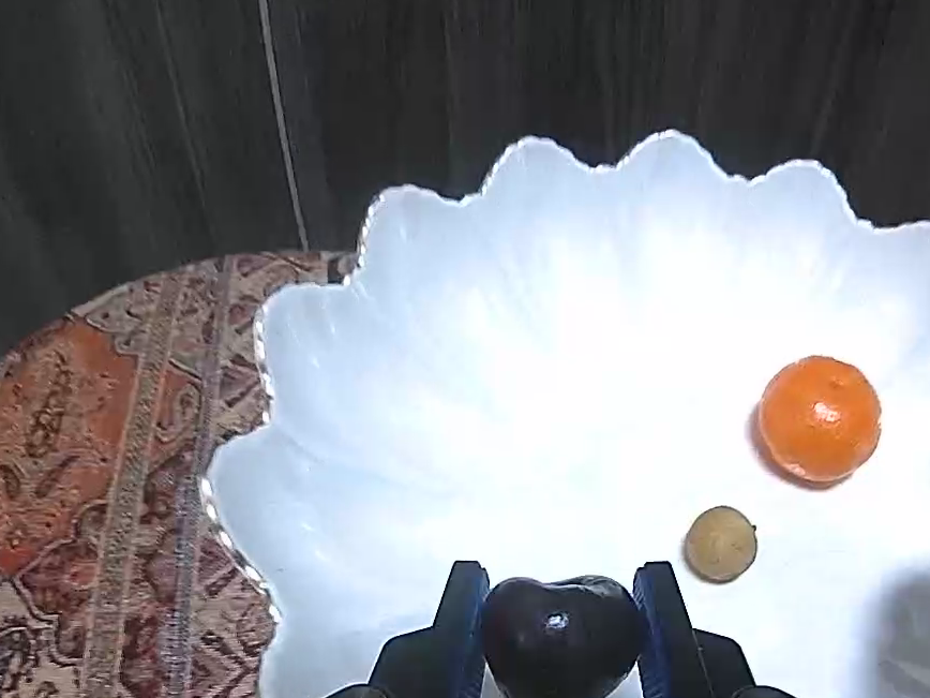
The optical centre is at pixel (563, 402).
Where in 3D space is the mandarin, relative to the camera? Use the camera axes x right, y down, z forward and give the answer in cm. (8.7, 0.3, 21.1)
In the camera's frame, with x right, y down, z forward, what is the (x, y, z) position of the dark plum in cm? (0.0, 3.7, 10.1)
